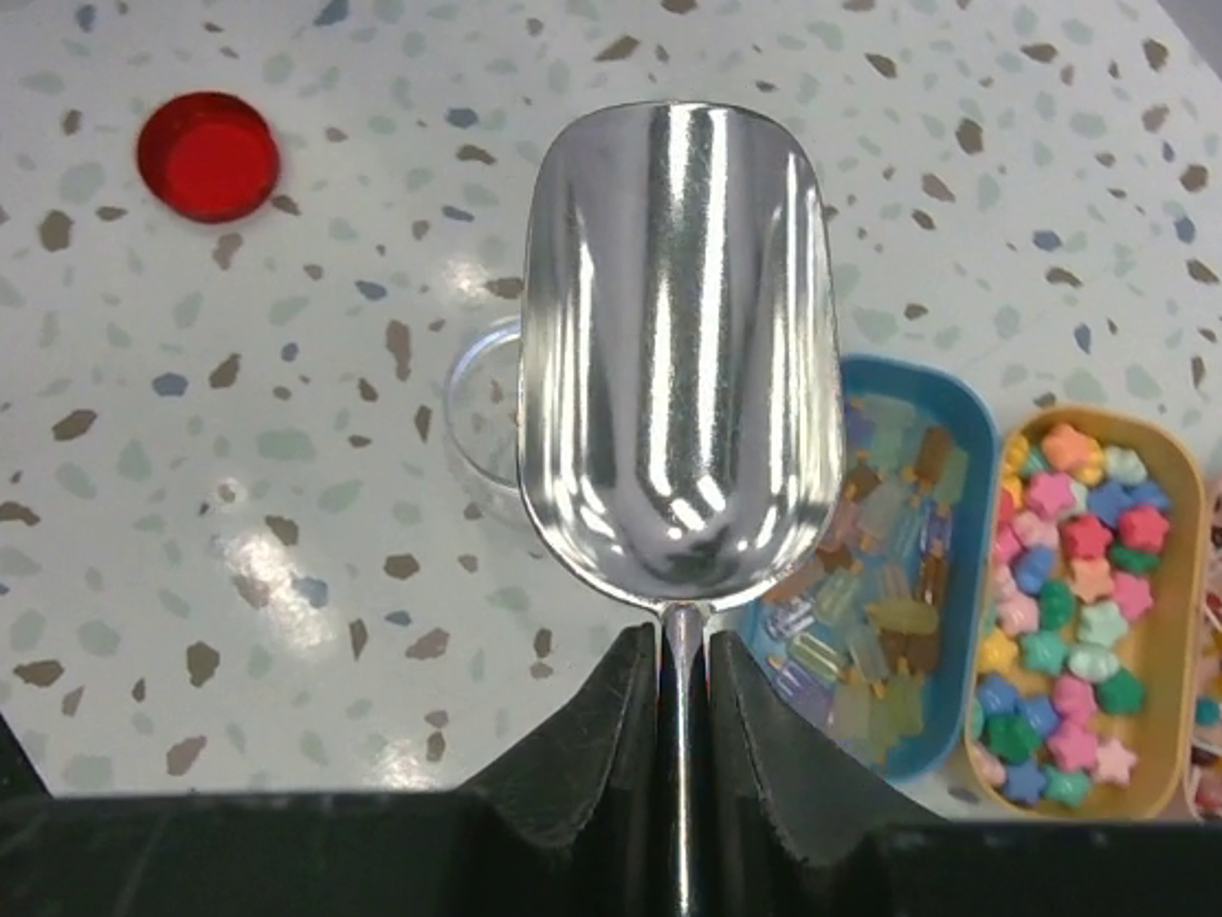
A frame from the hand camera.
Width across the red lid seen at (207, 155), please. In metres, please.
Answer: approx. 0.065 m
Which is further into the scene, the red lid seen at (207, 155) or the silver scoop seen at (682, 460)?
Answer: the red lid
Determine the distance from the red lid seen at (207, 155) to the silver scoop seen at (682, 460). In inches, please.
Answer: approx. 15.7 in
